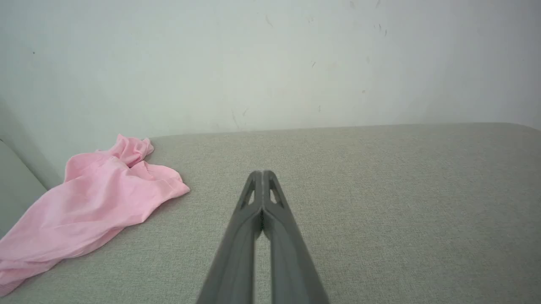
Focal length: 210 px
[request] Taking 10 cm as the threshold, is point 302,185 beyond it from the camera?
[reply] yes
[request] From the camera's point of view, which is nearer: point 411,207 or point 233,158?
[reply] point 411,207
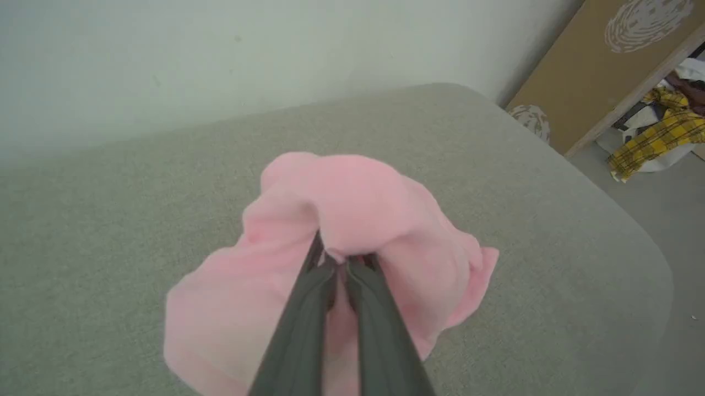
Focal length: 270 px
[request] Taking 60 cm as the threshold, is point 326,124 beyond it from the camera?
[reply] no
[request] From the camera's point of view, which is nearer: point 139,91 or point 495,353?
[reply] point 495,353
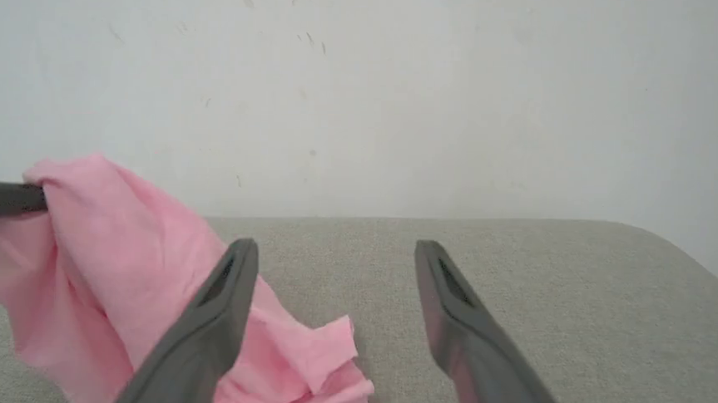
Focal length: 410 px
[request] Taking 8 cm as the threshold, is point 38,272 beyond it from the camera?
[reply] yes
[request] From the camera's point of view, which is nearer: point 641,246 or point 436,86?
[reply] point 641,246
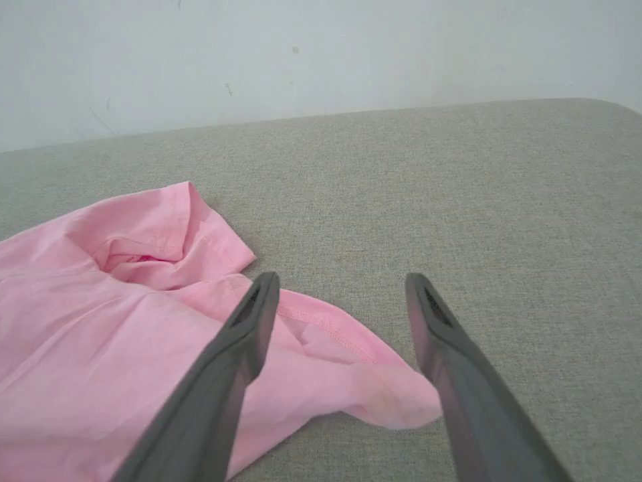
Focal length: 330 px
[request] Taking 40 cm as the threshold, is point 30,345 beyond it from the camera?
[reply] no
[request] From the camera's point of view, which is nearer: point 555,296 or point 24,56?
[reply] point 555,296
